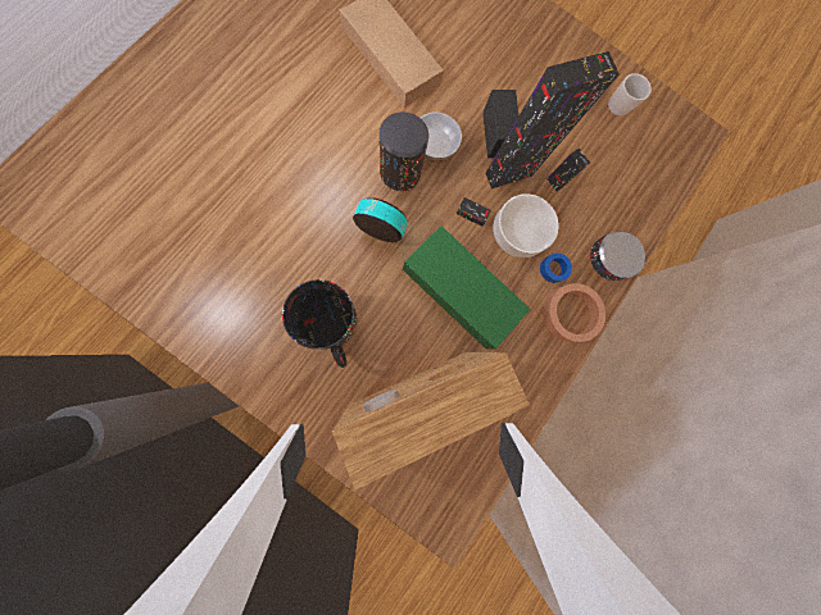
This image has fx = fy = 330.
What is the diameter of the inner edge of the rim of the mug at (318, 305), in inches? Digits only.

3.6

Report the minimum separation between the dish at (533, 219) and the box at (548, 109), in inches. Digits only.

1.4

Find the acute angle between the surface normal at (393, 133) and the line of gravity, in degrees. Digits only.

0

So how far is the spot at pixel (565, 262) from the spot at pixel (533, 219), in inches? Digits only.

3.8

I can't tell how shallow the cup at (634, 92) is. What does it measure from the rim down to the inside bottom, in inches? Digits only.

1.7

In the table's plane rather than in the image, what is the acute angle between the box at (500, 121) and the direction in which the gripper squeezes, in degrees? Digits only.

86

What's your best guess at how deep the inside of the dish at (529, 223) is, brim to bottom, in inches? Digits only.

1.1

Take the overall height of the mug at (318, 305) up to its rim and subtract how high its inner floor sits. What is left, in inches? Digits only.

4.1

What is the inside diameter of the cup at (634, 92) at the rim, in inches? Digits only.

1.9

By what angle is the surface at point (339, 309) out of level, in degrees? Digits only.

0

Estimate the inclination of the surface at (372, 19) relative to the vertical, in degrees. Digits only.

90

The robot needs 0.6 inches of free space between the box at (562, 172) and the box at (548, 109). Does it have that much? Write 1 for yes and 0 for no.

1

